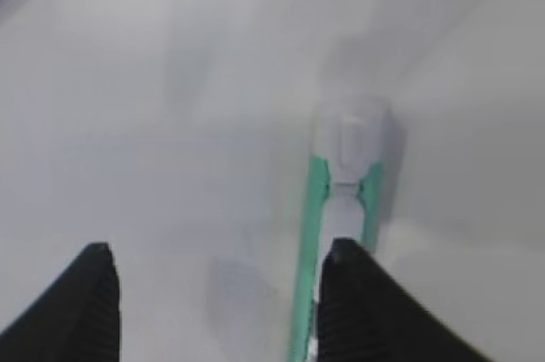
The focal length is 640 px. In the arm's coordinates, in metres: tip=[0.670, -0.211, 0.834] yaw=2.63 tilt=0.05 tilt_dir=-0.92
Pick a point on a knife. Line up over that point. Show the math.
Knife: pixel (340, 179)
Going straight down, the gripper lands at: (219, 180)
Error right in the picture ≈ 0.026 m
Error up in the picture ≈ 0.007 m
Picture right, in the arm's axes = (cos(yaw), sin(yaw)) = (cos(2.63), sin(2.63)) = (-0.872, 0.490)
Picture up, in the arm's axes = (-sin(yaw), cos(yaw)) = (-0.490, -0.872)
Move = error right × picture right + error up × picture up = 0.026 × (-0.872, 0.490) + 0.007 × (-0.490, -0.872) = (-0.026, 0.007) m
Goal = tip + move = (0.670, -0.211) + (-0.026, 0.007) = (0.644, -0.204) m
Distance to move = √((-0.026)² + 0.007²) = 0.027 m
Lined up before moving (within 0.02 m)? 0.027 ≥ 0.02, so no
